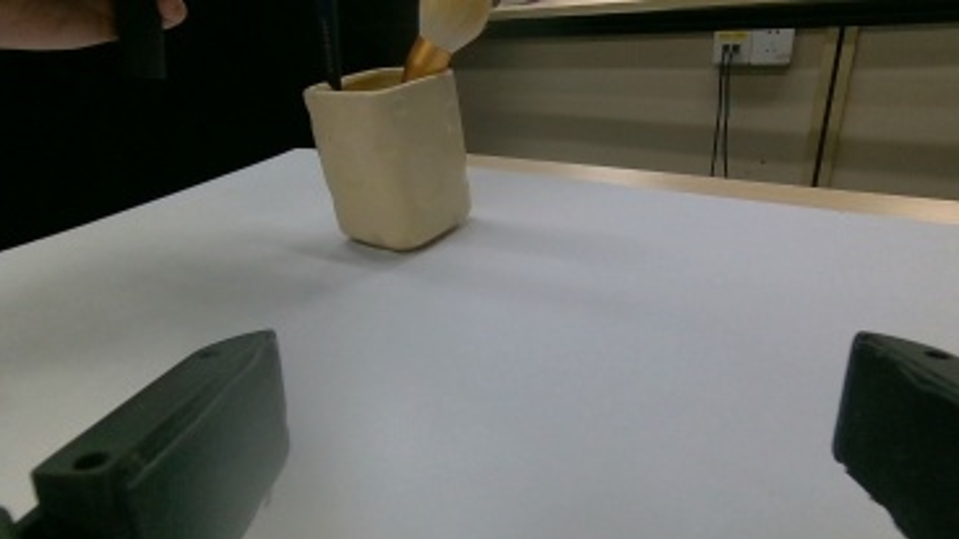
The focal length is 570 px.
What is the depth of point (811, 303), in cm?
29.0
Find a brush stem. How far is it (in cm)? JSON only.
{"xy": [428, 58], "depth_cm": 36.5}
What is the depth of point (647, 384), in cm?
24.9
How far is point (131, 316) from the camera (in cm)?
35.4
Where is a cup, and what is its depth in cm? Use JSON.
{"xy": [386, 123], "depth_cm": 34.5}
